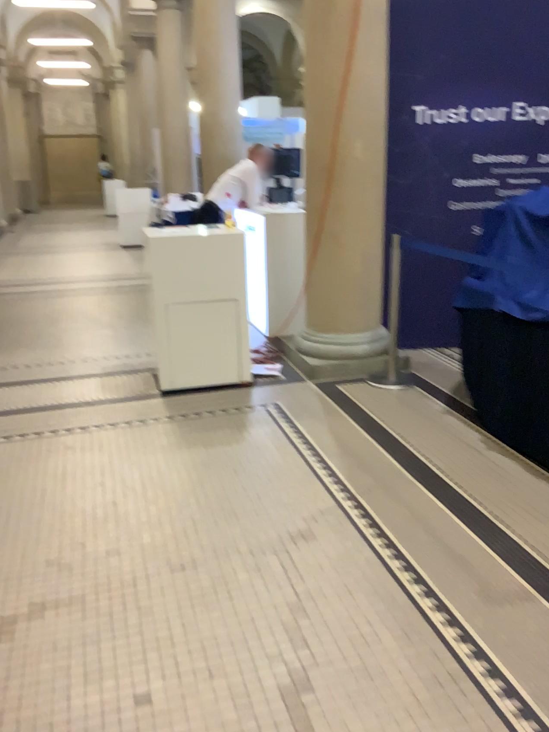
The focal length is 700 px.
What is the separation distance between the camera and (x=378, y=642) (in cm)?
210

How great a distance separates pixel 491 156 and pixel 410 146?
0.57 meters

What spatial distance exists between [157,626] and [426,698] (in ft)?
2.80

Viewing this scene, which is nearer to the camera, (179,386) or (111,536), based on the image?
(111,536)

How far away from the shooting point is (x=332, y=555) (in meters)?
2.59

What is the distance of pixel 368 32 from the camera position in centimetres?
411

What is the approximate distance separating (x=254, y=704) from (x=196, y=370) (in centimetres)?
273

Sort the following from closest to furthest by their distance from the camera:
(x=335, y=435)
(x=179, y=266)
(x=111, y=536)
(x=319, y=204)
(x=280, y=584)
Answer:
(x=280, y=584), (x=111, y=536), (x=335, y=435), (x=179, y=266), (x=319, y=204)

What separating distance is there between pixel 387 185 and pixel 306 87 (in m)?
0.92

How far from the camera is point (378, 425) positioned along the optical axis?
151 inches

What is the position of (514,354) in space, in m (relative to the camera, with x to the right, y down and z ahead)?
(1.16, -0.06, 3.37)

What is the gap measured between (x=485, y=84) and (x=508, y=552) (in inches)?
134

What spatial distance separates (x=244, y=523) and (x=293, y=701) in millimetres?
988

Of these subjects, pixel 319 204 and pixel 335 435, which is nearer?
pixel 335 435

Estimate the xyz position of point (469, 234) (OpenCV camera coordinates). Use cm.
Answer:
(133, -91, 474)

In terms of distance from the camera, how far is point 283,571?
2496mm

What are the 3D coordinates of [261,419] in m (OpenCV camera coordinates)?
(-0.08, 0.30, 3.97)

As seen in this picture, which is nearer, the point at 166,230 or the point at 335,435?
the point at 335,435

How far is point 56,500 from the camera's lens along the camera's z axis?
10.0 ft

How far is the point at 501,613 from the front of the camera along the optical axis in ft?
7.34

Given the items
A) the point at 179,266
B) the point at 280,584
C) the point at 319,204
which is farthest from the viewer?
the point at 319,204

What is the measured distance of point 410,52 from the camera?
4.67 m

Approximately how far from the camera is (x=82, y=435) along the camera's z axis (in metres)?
3.80
